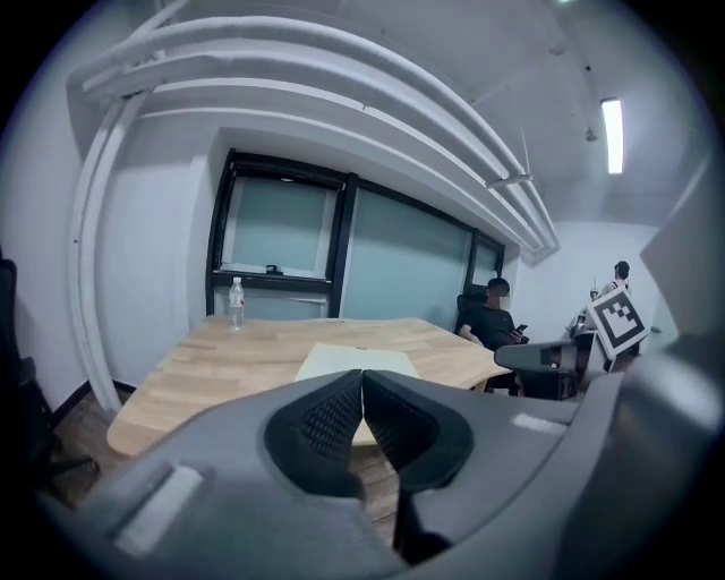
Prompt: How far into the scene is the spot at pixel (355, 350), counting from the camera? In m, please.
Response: 0.562 meters

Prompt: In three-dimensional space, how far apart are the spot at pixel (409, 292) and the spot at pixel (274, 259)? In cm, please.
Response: 127.9 centimeters

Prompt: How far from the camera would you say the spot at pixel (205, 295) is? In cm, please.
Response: 91.8 centimeters

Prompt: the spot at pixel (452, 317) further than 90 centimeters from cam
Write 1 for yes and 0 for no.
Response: 1

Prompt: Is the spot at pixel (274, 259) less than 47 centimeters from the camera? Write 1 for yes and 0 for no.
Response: 0

